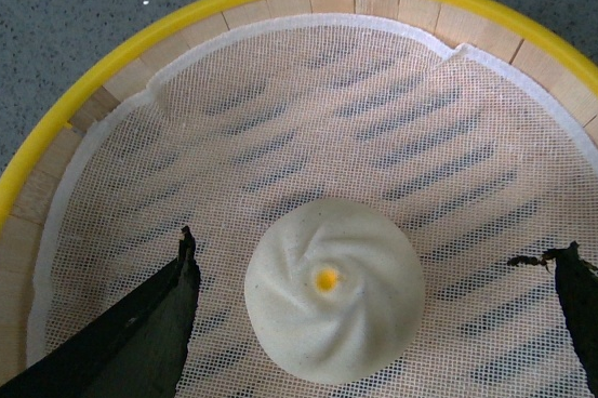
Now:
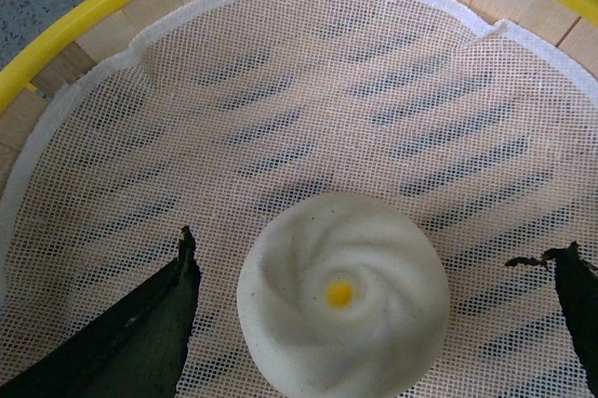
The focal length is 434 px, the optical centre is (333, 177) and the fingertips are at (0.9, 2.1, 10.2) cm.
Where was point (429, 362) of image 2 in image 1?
[408, 338]
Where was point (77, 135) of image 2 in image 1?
[105, 164]
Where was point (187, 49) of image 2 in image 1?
[195, 85]
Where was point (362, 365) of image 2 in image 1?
[348, 339]
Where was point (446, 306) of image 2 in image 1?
[420, 289]
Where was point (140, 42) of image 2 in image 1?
[155, 82]
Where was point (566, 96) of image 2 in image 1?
[523, 106]
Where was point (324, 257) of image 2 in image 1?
[312, 251]
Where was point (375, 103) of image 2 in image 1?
[359, 121]
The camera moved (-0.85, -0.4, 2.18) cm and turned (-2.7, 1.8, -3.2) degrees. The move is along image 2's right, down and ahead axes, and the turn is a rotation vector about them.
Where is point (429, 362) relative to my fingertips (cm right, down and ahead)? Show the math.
Match in image 1: (408, 338)
Lens distortion: small
Without the rotation = (408, 338) rotated by (2.7, -1.8, 3.2) degrees = (385, 318)
Shift in x = 385 - 429 = -44 px
Pixels from centre = 385 - 333 = 52 px
Depth = (focal length · move right - pixels from centre · move ahead) / shift = (434 · (-0.85) - 52 · 2.18) / (-44) = (-368.9 - 113.36) / (-44) = -482.26 / (-44) = 11.0 cm
Right of the camera = (x - centre x) · depth / focal length = (429 - 333) · 11.0 / 434 = 2.4 cm
Down from the camera = (y - centre y) · depth / focal length = (362 - 177) · 11.0 / 434 = 4.7 cm
Offset = (right, down, depth) - fingertips = (2.4, 4.7, 11.0) - (0.9, 2.1, 10.2) = (1.5, 2.6, 0.8) cm
Would closing now pinch that exact spot? no
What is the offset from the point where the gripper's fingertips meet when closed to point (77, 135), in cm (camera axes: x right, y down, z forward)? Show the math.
Match in image 1: (105, 164)
Lens distortion: small, but the parallax is too slight for a reliable depth
Depth by eye ≈ 13.8 cm
Right of the camera ≈ -8.3 cm
Down from the camera ≈ -1.3 cm
Offset = (right, down, depth) - fingertips = (-8.3, -1.3, 13.8) - (0.9, 2.1, 10.2) = (-9.2, -3.4, 3.6) cm
Would closing now pinch that exact spot? no
